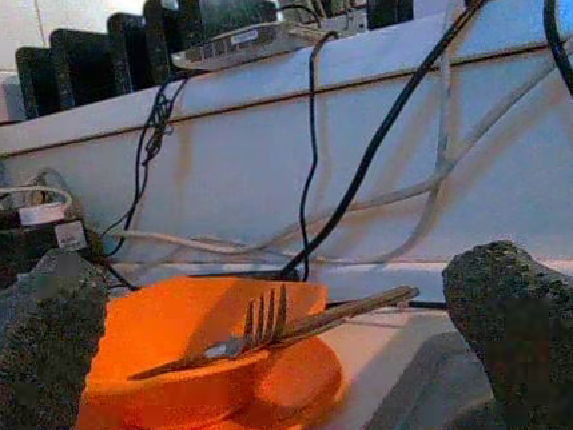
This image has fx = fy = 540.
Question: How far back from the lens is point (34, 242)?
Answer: About 57.1 centimeters.

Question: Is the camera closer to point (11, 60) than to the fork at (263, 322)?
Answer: No.

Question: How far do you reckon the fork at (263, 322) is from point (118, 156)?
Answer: About 40.1 centimeters.

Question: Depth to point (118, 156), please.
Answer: About 60.5 centimeters.

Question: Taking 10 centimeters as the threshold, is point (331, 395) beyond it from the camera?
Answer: Yes.

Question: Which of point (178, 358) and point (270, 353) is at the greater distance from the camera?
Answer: Point (178, 358).

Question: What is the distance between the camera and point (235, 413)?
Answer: About 31.5 centimeters.

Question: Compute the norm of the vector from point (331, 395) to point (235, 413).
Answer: About 5.9 centimeters.

